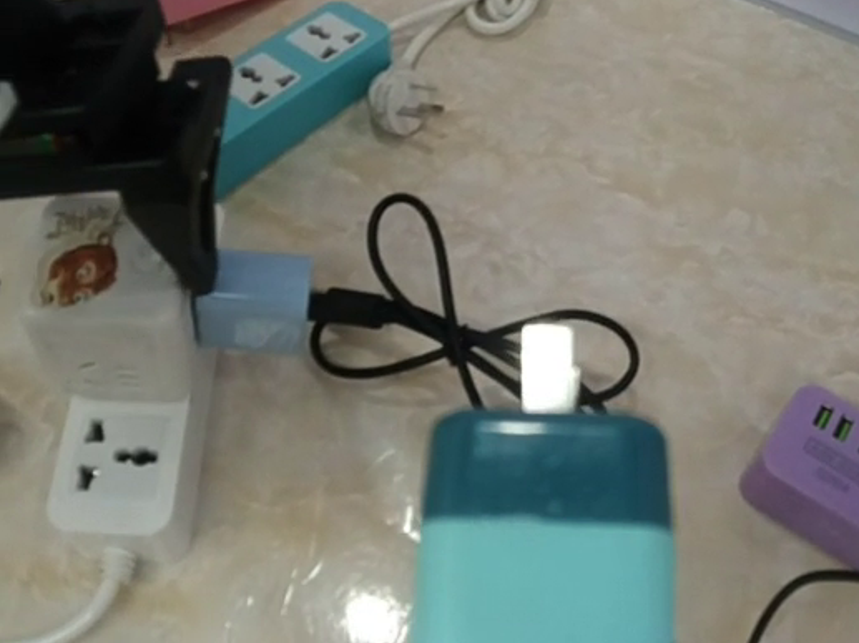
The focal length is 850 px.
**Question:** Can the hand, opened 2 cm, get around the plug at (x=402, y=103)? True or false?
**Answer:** false

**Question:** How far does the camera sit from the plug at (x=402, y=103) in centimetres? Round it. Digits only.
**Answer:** 44

